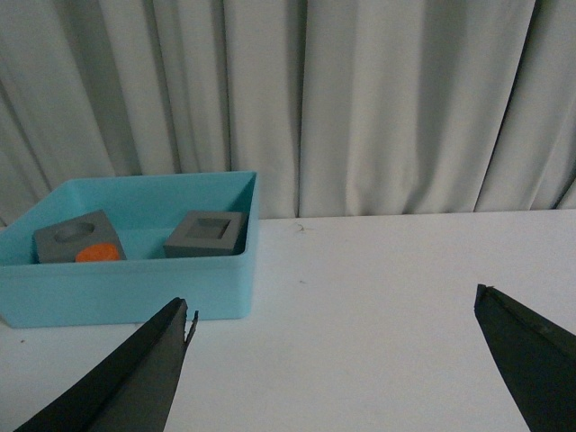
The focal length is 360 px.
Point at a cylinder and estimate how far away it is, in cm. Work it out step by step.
Location: (97, 254)
Opposite edges: (77, 253), (117, 251)
Apparent span = √((117 − 77)² + (253 − 251)²) = 40 px
Real span ≈ 4.9 cm
Distance = focal length × real span / apparent span = 360 × 4.9 / 40 = 44.1 cm
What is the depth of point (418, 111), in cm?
55.6
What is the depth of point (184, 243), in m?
0.444
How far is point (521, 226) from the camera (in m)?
0.610
